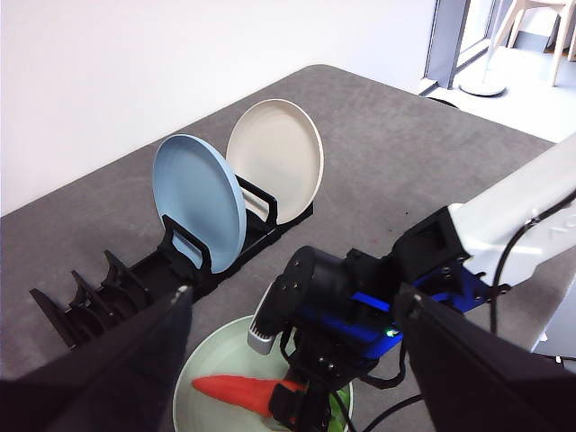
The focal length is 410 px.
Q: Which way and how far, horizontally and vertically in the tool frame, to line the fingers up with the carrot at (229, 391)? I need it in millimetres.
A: 75 mm to the left and 279 mm down.
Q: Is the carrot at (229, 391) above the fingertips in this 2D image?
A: No.
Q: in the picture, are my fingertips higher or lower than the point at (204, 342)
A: Higher.
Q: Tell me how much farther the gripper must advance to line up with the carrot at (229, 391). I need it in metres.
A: ~0.255 m.
